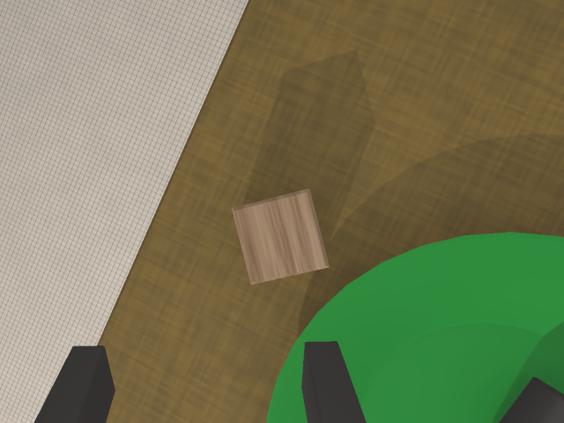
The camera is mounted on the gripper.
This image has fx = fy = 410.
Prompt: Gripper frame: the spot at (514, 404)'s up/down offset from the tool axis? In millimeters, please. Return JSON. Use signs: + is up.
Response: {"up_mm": -87}

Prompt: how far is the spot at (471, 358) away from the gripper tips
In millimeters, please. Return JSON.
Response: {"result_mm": 162}

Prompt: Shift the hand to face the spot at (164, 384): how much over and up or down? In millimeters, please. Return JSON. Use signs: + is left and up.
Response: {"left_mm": 32, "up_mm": -110}

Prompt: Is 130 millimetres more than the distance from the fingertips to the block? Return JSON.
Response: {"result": true}

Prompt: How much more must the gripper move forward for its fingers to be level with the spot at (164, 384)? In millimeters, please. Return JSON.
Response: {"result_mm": 83}

